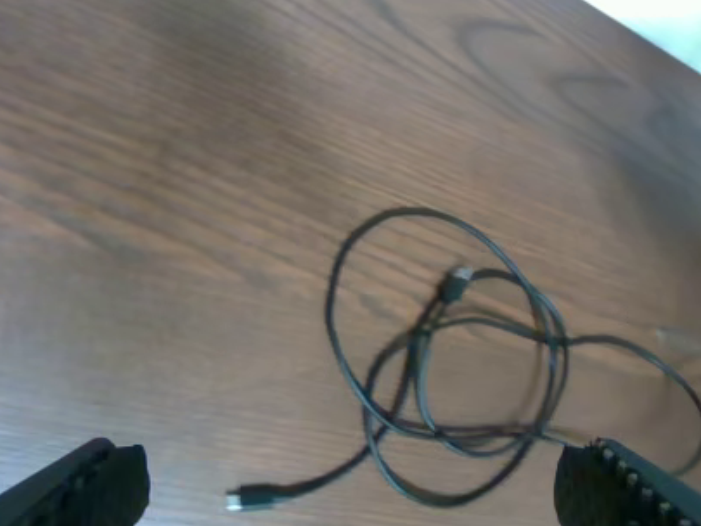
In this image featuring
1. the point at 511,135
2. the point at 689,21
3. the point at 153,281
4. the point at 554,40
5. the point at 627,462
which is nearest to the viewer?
the point at 627,462

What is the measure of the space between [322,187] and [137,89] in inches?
5.10

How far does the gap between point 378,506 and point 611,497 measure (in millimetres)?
309

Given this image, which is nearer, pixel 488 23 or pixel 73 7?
pixel 73 7

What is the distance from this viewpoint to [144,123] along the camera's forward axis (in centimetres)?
33.8

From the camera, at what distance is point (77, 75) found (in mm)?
325

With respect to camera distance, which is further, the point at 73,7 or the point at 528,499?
the point at 528,499

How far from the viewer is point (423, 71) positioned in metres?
0.441

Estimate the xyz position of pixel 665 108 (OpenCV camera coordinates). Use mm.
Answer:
(328, -162, 583)

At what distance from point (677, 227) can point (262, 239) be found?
437 millimetres

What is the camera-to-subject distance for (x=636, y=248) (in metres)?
0.528

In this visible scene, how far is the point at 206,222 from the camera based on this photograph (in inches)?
13.61

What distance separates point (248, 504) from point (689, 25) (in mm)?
596

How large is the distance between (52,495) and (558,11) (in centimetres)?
57.4

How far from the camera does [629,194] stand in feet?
1.752

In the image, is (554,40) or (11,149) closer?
(11,149)

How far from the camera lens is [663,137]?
57.4 cm

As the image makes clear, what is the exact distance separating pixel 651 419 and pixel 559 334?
0.442 ft

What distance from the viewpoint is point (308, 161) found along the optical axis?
1.259ft

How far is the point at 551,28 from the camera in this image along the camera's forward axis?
20.38 inches

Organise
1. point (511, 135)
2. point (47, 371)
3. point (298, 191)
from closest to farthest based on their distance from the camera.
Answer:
point (47, 371) → point (298, 191) → point (511, 135)

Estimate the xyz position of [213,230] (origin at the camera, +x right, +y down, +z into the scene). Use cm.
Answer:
(-8.4, -2.0, 34.7)

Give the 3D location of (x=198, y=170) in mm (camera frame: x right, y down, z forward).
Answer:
(-94, -57, 348)
